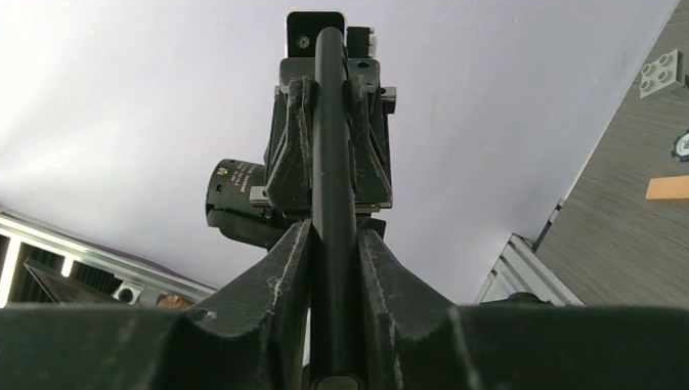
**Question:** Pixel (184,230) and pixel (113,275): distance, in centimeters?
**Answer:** 16.3

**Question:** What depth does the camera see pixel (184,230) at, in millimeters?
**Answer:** 746

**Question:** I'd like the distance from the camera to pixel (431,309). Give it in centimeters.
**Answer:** 8.0

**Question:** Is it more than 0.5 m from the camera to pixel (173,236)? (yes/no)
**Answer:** Yes

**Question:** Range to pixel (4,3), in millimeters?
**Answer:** 629

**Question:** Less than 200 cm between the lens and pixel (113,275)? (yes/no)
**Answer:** Yes

